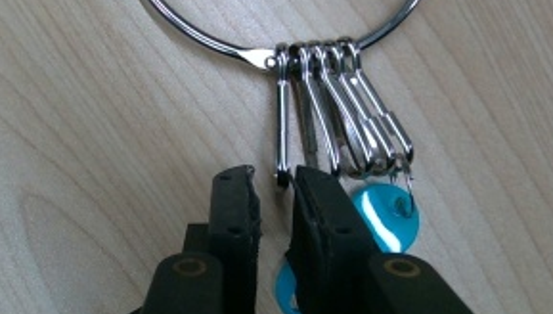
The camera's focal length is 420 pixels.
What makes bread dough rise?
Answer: Usually yeast.
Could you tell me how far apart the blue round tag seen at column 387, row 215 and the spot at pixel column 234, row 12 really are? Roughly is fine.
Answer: ~7 cm
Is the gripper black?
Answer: Yes, it's black.
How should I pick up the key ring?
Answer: Grip the large metal ring.
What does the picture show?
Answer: A black gripper is over a silver ring with several metal clips and shiny blue pieces on a wood-grain surface.
